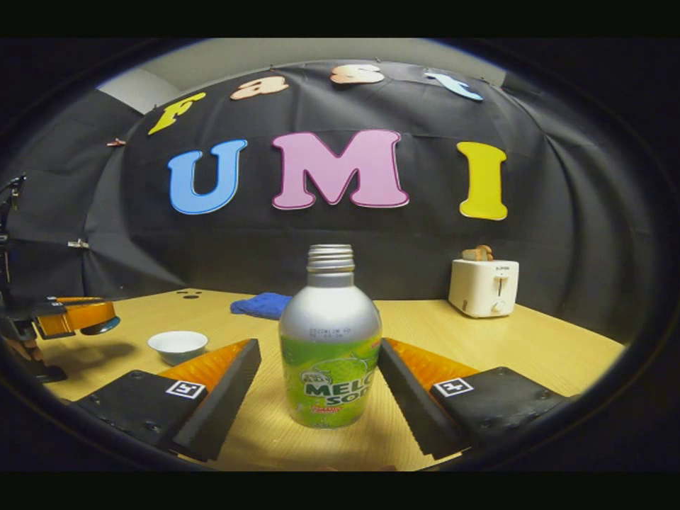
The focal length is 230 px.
Find the depth of pixel (183, 402).
Options: 90 mm | 56 mm | 144 mm | 229 mm
56 mm
depth from camera for pixel (162, 400)
Options: 19 mm | 32 mm | 52 mm | 86 mm
52 mm
Pixel (214, 284) or pixel (492, 163), which one's closer?
Options: pixel (492, 163) | pixel (214, 284)
pixel (492, 163)
